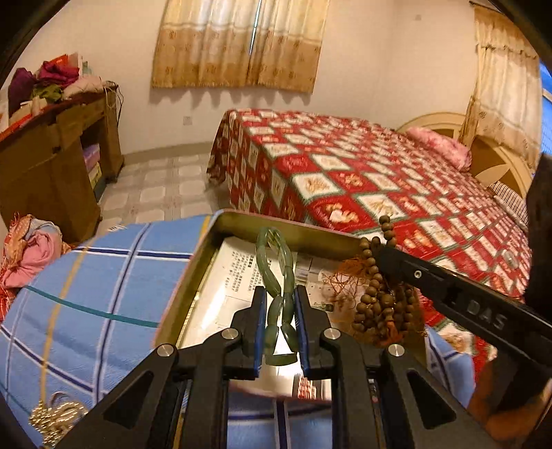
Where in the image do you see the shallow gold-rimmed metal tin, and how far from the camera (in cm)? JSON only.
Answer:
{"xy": [242, 221], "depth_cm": 21.1}

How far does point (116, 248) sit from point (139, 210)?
118.1 cm

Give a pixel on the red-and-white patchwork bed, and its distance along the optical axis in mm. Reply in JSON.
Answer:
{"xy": [380, 180], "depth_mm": 467}

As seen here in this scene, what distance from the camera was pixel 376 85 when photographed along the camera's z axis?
73.84 inches

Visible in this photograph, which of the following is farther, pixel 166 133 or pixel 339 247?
pixel 166 133

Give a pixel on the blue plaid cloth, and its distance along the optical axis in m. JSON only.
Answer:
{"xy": [114, 276], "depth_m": 0.173}

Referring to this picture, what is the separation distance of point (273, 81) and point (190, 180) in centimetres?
114.7

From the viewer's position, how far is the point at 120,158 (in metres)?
1.423

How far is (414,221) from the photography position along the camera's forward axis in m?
0.354

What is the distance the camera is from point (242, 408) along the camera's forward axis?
12.1 centimetres

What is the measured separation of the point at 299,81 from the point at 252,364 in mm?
2196

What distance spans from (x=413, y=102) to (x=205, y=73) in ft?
6.773

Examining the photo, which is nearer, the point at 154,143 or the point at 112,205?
the point at 112,205

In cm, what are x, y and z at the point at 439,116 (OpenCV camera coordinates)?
(156.2, -117.4, 135.0)

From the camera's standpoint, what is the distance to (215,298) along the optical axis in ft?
0.592

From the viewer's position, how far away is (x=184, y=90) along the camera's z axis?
1.365 meters

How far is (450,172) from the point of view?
0.929 meters

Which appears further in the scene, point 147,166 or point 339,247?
point 147,166

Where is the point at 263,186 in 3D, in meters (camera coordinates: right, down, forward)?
(-0.042, -0.146, 0.590)

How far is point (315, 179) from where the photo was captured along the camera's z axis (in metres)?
0.427

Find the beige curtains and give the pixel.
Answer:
(238, 41)
